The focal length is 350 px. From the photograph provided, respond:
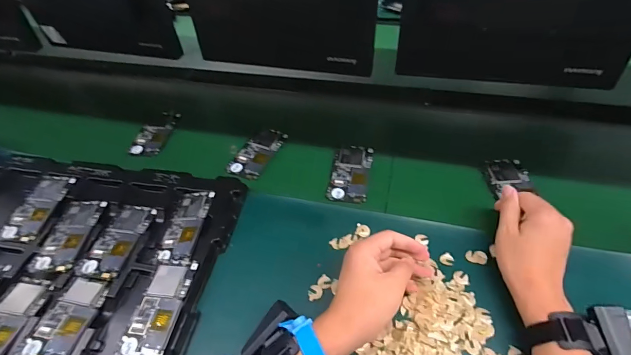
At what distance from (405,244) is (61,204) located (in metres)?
0.543

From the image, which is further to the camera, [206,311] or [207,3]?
[207,3]

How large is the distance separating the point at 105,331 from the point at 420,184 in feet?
1.617

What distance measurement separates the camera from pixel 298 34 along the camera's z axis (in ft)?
2.260

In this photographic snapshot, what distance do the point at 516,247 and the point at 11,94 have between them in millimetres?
1295

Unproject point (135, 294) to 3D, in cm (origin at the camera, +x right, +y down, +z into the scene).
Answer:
(-24.5, 15.9, 47.4)

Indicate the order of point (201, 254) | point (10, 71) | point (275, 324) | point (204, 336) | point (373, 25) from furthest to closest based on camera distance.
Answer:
1. point (10, 71)
2. point (373, 25)
3. point (201, 254)
4. point (204, 336)
5. point (275, 324)

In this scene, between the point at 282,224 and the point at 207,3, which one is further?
the point at 207,3

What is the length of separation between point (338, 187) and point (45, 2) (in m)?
0.823

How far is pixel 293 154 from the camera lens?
24.81 inches

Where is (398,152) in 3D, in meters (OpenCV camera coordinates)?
(0.163, -0.050, 0.682)

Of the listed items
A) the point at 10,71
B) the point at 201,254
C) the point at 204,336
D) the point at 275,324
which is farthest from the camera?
the point at 10,71

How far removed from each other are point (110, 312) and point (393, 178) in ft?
1.485

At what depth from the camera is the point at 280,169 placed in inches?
23.89

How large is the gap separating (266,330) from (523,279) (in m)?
0.296

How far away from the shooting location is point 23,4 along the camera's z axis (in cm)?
81.2

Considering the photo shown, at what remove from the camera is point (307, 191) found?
0.575 m

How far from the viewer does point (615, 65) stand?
0.571 meters

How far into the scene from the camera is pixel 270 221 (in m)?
0.531

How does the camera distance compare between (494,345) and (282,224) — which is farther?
(282,224)

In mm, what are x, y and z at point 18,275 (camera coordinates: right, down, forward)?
(-415, 137, 486)

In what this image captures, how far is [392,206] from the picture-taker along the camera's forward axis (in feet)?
1.796

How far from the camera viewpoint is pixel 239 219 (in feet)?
1.752
